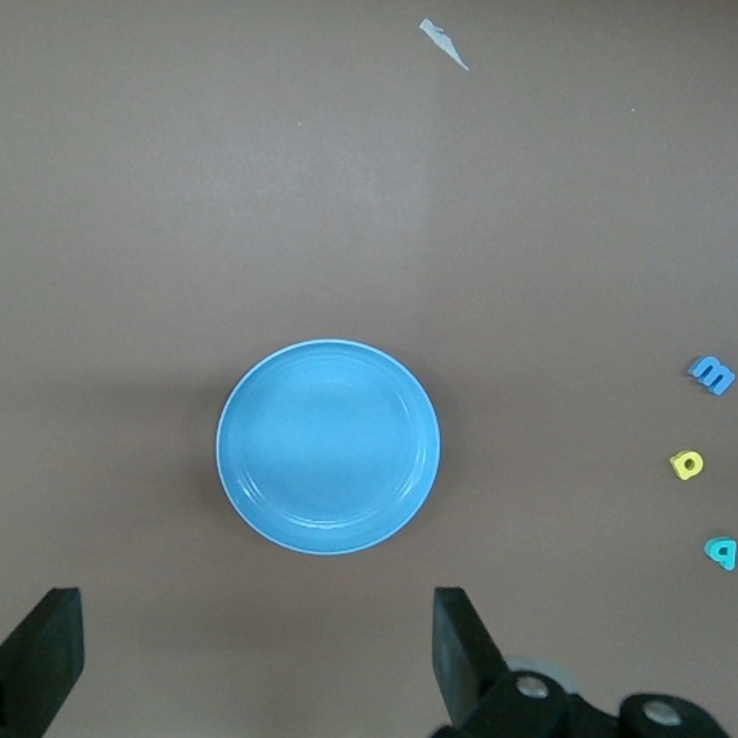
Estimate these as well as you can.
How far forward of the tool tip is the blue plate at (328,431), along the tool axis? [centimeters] It's 37 centimeters.
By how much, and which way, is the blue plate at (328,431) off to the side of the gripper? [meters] Maybe 0.04 meters to the right.
